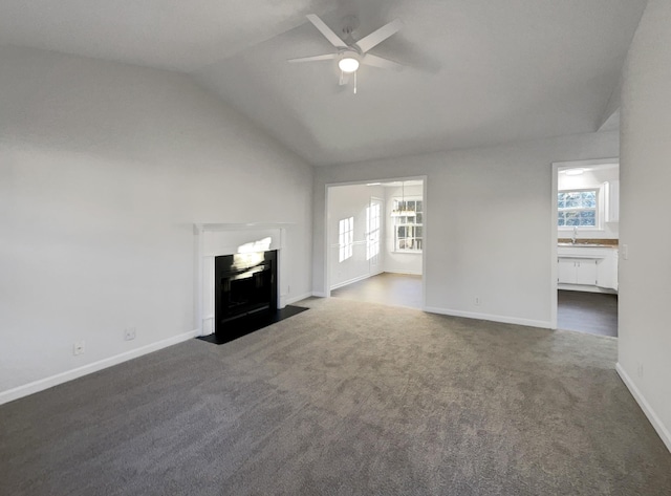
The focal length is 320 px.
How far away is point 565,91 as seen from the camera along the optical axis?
331 centimetres

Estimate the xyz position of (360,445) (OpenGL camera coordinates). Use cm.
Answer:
(15, -122, -199)

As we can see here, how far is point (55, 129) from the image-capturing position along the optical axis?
270cm

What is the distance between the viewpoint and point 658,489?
1.65 meters

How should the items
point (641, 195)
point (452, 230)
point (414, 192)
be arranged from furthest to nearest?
1. point (414, 192)
2. point (452, 230)
3. point (641, 195)

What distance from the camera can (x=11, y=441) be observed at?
203cm

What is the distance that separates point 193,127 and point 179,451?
335 cm

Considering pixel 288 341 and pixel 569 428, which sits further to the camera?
pixel 288 341

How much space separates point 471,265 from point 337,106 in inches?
115

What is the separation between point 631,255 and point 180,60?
4435 millimetres

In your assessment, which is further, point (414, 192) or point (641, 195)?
point (414, 192)

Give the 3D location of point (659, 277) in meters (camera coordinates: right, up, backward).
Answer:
(2.09, -0.19, -2.07)

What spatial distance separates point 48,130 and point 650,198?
15.1 feet

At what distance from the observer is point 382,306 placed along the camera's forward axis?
539 centimetres

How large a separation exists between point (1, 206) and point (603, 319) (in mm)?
6935

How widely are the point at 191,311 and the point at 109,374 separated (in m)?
1.10

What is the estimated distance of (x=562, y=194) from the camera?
7.05m

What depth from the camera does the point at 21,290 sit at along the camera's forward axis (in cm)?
254

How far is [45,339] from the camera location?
269cm

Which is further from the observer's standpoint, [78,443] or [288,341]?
[288,341]

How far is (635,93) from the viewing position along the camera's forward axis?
249cm

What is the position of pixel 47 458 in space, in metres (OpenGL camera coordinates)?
(-1.68, -1.23, -1.88)

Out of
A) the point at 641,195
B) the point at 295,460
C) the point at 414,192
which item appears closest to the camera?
the point at 295,460
